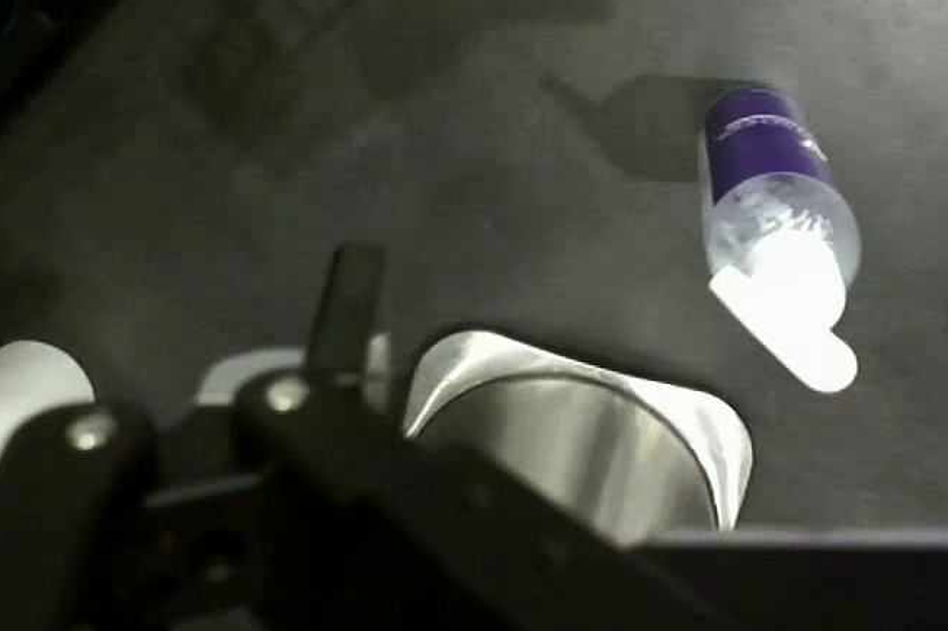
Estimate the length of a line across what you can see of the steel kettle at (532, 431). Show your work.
Physical size ~ 16.4 cm
Opposite edges: (409, 396), (745, 491)
Apparent size = sqrt((745 - 409)**2 + (491 - 396)**2) = 349 px
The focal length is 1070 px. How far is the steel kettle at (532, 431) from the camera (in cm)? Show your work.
Distance = focal length * physical size / apparent size = 1070 * 16.4 / 349 = 50.3 cm
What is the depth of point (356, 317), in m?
0.132
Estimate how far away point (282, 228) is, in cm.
52.4
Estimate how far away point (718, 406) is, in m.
0.505
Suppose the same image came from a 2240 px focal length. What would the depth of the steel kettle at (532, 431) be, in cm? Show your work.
Distance = focal length * physical size / apparent size = 2240 * 16.4 / 349 = 105.3 cm
